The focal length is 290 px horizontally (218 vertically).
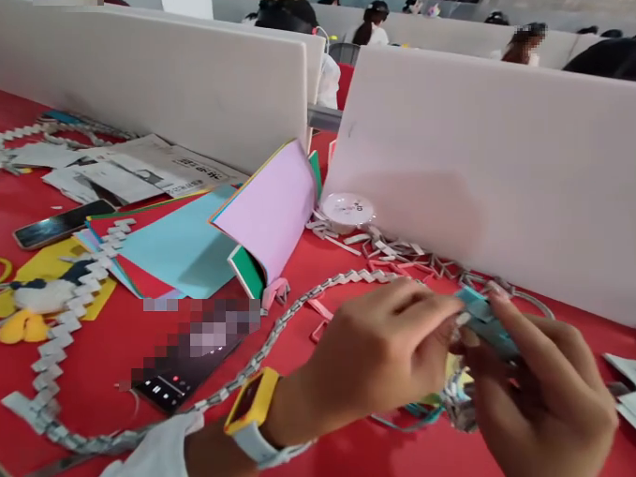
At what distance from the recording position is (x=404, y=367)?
0.559 feet

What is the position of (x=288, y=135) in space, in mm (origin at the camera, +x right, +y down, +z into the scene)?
(-54, -252, 518)

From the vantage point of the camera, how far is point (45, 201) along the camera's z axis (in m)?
0.557

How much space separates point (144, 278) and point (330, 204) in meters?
0.343

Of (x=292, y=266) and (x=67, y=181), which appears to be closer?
(x=292, y=266)

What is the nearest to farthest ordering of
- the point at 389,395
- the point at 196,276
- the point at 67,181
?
1. the point at 389,395
2. the point at 196,276
3. the point at 67,181

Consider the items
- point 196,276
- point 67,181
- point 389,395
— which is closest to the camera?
point 389,395

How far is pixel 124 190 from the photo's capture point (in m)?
0.558

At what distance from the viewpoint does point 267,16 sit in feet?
2.552

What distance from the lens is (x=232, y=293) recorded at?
45.3 centimetres

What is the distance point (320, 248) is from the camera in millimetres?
560

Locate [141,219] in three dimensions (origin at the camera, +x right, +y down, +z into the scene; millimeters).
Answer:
(-327, -46, 519)

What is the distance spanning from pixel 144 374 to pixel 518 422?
1.194 ft

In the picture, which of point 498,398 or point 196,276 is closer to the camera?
point 498,398

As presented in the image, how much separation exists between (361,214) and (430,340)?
13.94 inches

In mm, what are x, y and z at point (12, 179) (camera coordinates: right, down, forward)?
(-685, -174, 594)

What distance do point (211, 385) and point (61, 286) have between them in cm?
27.0

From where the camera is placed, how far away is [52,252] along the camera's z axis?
0.470 metres

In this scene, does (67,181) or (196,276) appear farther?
(67,181)

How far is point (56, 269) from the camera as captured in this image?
1.494 feet

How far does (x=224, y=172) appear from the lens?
0.686 metres

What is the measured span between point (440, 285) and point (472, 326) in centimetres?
35.4

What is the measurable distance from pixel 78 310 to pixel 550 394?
49.5 cm
